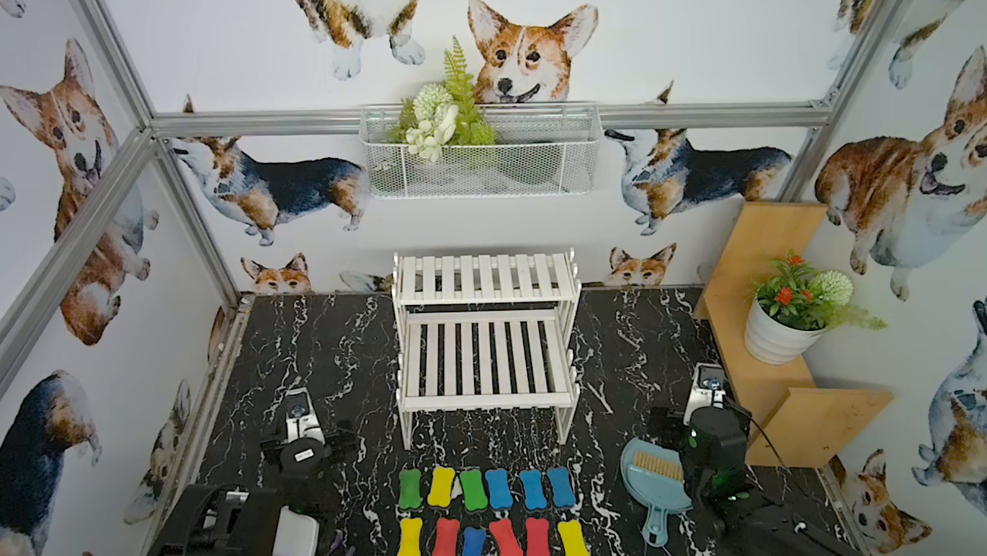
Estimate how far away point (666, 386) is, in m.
1.072
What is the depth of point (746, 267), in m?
1.078
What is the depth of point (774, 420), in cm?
84.9
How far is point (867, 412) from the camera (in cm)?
82.2
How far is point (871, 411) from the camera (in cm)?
81.9
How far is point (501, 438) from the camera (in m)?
1.004
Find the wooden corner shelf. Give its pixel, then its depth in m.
(786, 421), 0.852 m
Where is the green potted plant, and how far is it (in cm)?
(791, 291), 91.3 cm
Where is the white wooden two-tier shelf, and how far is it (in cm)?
(492, 333), 99.7 cm
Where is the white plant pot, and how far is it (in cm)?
(772, 341), 96.3 cm
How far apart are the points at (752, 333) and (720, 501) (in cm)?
44.4
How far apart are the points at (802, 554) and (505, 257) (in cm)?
57.8
